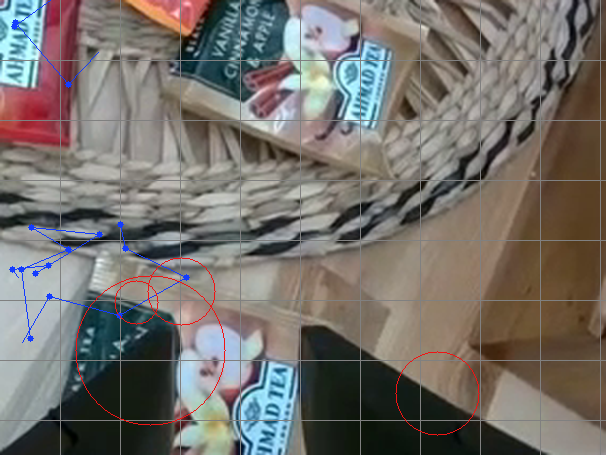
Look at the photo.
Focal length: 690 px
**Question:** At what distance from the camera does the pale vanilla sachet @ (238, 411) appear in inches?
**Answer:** 7.6 inches.

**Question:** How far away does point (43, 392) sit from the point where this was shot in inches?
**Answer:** 6.8 inches.

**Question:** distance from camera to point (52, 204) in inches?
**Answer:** 7.2 inches.

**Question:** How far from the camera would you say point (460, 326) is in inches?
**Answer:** 9.2 inches.

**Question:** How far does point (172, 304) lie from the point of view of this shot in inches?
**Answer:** 7.6 inches.

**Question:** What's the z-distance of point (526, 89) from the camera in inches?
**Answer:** 10.4 inches.

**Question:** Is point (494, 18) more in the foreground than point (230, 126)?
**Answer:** No.

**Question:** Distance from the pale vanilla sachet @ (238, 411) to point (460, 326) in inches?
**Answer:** 3.2 inches.

